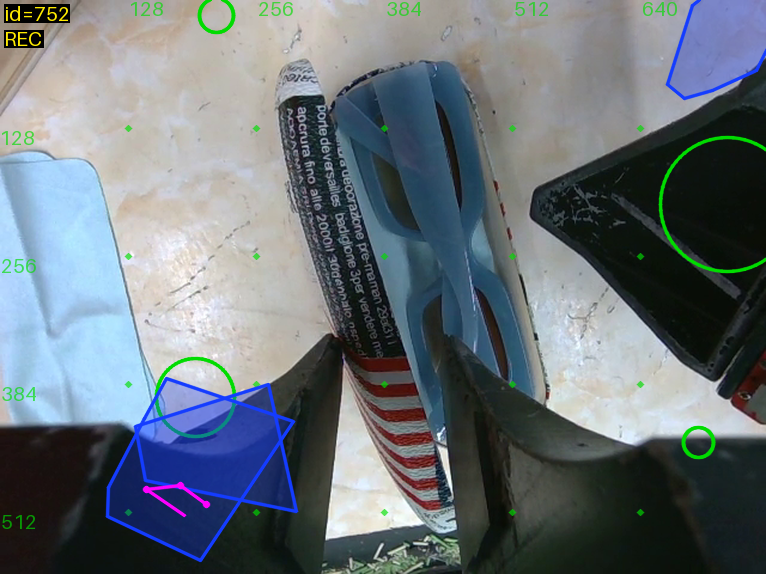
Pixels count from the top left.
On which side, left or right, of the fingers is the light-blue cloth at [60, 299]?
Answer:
Left
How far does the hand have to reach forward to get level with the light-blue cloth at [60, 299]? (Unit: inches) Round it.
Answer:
About 2 in
